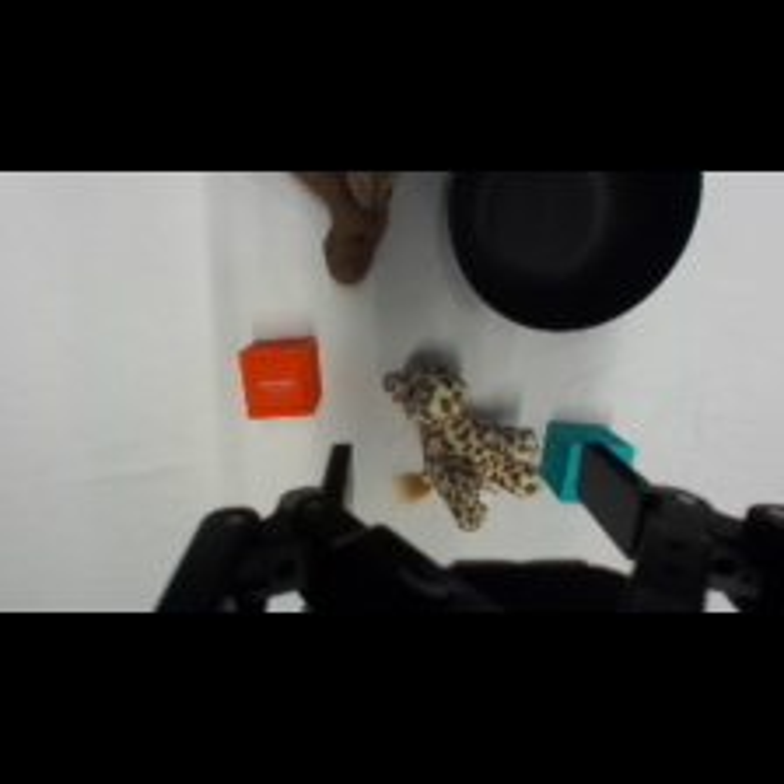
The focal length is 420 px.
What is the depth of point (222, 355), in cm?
38.2
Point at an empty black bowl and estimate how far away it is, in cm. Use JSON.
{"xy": [572, 246], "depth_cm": 36.0}
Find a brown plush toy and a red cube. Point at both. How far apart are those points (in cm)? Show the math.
Brown plush toy: at (355, 218), depth: about 31.1 cm
Red cube: at (281, 376), depth: about 33.6 cm
Gap across the image: about 13.0 cm
Depth gap = 33.6 - 31.1 = 2.5 cm
Straight-line distance = sqrt(gap across the image^2 + depth gap^2) = sqrt(13.0^2 + 2.5^2) = 13.2 cm
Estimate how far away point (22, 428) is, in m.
0.400
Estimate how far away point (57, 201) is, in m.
0.344
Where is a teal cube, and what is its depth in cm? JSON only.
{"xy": [568, 456], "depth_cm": 35.9}
